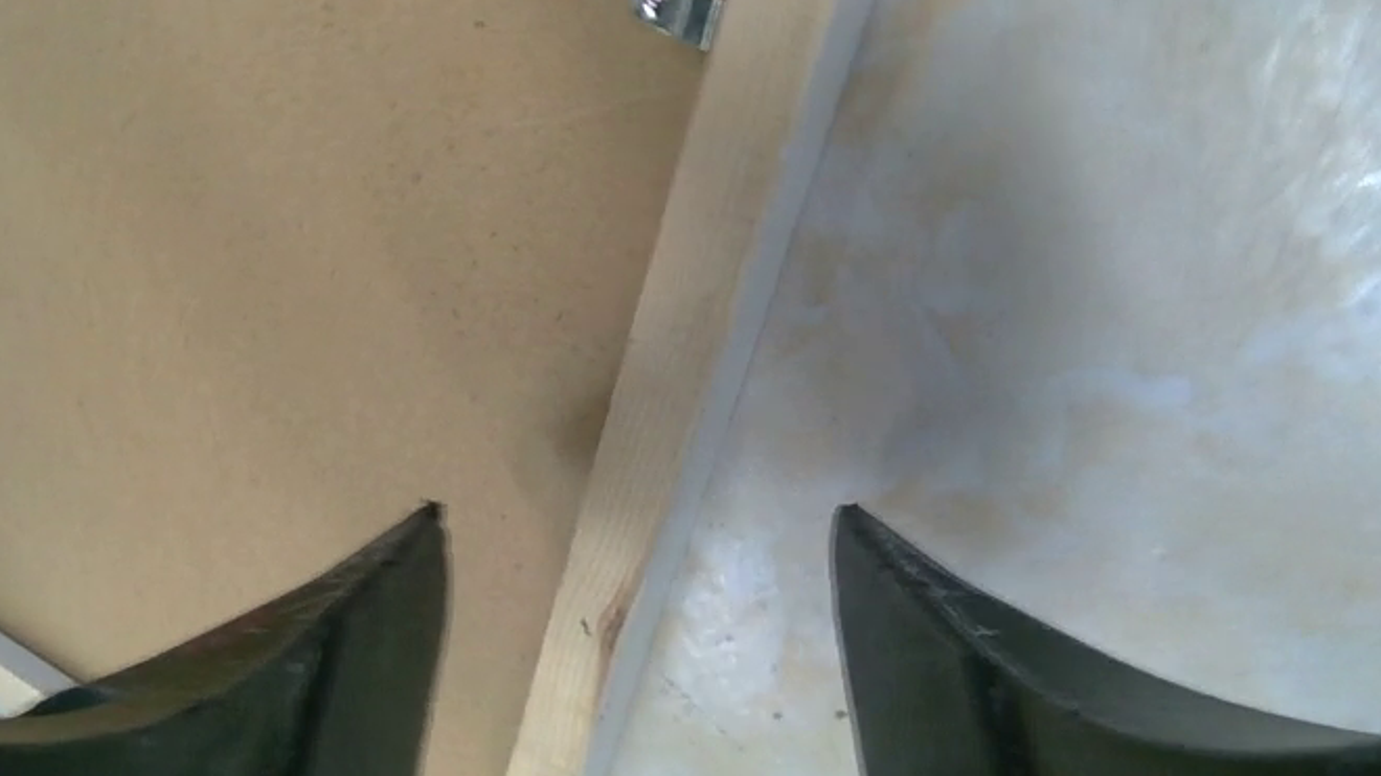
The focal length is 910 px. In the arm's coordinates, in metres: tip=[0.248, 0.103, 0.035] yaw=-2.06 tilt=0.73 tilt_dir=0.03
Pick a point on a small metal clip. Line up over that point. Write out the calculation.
Small metal clip: pixel (674, 7)
Where the gripper would land: (688, 487)
Gap right in the picture ≈ -0.002 m
Gap up in the picture ≈ 0.082 m
Picture right, in the arm's axes = (cos(yaw), sin(yaw)) = (cos(-2.06), sin(-2.06)) = (-0.470, -0.883)
Picture up, in the arm's axes = (-sin(yaw), cos(yaw)) = (0.883, -0.470)
Move = gap right × picture right + gap up × picture up = -0.002 × (-0.470, -0.883) + 0.082 × (0.883, -0.470) = (0.073, -0.037) m
Target = tip + move = (0.248, 0.103) + (0.073, -0.037) = (0.321, 0.066) m
Distance to move = √(0.073² + (-0.037)²) = 0.082 m
Lined up before the move (within 0.02 m)? 0.082 ≥ 0.02, so no
